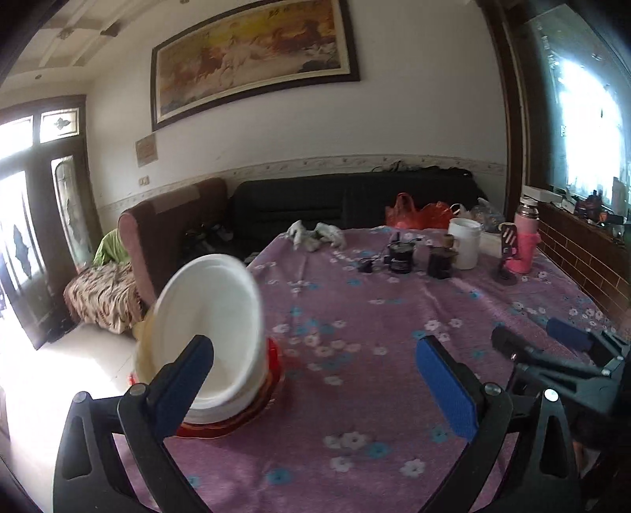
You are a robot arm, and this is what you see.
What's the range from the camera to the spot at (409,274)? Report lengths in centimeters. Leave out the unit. 51.7
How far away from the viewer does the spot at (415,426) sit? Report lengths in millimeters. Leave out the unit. 212
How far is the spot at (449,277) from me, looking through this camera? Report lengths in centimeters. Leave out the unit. 48.1
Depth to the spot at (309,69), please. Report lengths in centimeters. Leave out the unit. 137.4
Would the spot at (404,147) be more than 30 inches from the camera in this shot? yes
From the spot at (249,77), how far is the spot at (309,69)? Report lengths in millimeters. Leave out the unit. 491
